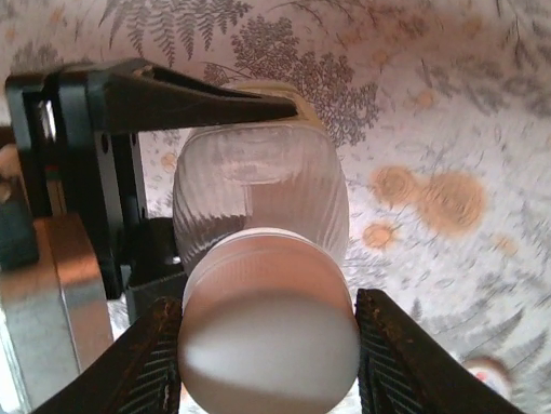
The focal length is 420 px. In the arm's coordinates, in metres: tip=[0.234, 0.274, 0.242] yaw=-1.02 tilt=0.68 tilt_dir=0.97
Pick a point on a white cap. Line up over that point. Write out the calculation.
White cap: at (268, 332)
Where the gripper would land: (267, 314)
Error right in the picture ≈ 0.003 m
Error up in the picture ≈ -0.003 m
Picture right, in the arm's axes = (cos(yaw), sin(yaw)) = (cos(-1.02), sin(-1.02)) = (0.523, -0.852)
Picture up, in the arm's axes = (-sin(yaw), cos(yaw)) = (0.852, 0.523)
Move = error right · picture right + error up · picture up = 0.003 · (0.523, -0.852) + (-0.003) · (0.852, 0.523) = (-0.001, -0.004) m
New position = tip + move = (0.234, 0.274) + (-0.001, -0.004) = (0.233, 0.270) m
Distance to move = √((-0.001)² + (-0.004)²) = 0.004 m
Lined up before moving (within 0.02 m)? 0.004 < 0.02, so yes
